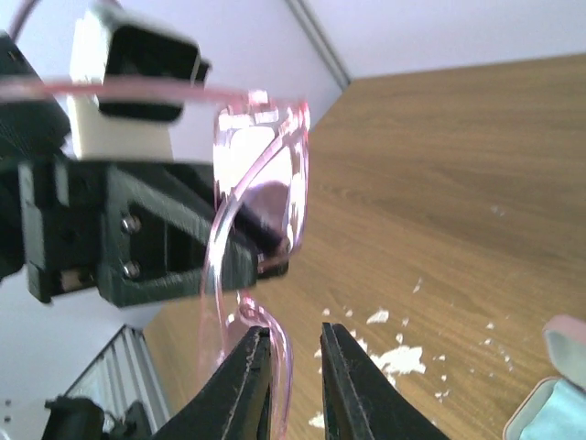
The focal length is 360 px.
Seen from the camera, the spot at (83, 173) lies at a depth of fifteen centimetres.
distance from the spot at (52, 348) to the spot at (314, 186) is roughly fifty-eight centimetres
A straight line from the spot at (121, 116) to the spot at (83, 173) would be three centimetres long.
